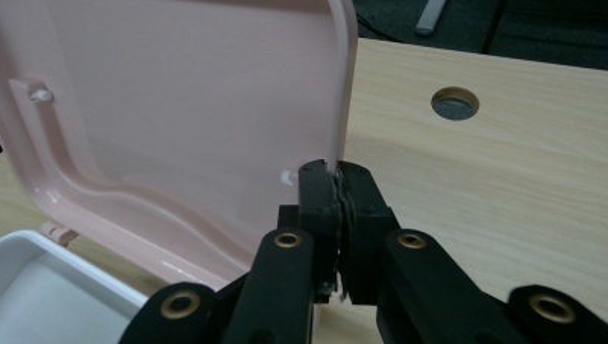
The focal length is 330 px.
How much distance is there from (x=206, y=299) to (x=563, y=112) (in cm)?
39.6

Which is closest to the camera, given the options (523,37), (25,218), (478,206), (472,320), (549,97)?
(472,320)

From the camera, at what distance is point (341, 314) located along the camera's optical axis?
0.271 m

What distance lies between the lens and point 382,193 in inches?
12.58

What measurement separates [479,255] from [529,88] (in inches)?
7.88

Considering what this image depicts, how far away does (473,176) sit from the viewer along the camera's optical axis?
311 mm

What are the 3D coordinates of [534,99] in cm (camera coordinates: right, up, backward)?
(24.1, 7.6, -34.3)

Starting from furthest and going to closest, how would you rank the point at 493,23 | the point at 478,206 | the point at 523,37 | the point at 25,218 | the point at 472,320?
the point at 523,37 > the point at 493,23 > the point at 25,218 > the point at 478,206 > the point at 472,320

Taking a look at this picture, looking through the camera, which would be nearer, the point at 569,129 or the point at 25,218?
the point at 569,129

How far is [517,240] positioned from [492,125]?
0.123 m

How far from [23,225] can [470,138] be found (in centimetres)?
50.7

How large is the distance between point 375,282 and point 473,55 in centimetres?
39.6

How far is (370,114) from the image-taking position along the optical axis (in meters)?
0.372

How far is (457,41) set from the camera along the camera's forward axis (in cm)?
125.3

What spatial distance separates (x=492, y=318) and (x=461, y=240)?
0.260 metres

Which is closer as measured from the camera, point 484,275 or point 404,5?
point 484,275

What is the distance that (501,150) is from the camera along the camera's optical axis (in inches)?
12.58

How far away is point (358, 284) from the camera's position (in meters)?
0.080

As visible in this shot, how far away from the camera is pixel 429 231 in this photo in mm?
293

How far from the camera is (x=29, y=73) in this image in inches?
8.07

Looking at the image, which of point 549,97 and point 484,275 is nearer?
point 484,275

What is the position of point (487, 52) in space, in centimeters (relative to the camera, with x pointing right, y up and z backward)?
(64.7, 42.3, -115.4)

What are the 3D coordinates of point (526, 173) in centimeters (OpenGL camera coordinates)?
(20.6, -0.1, -30.4)
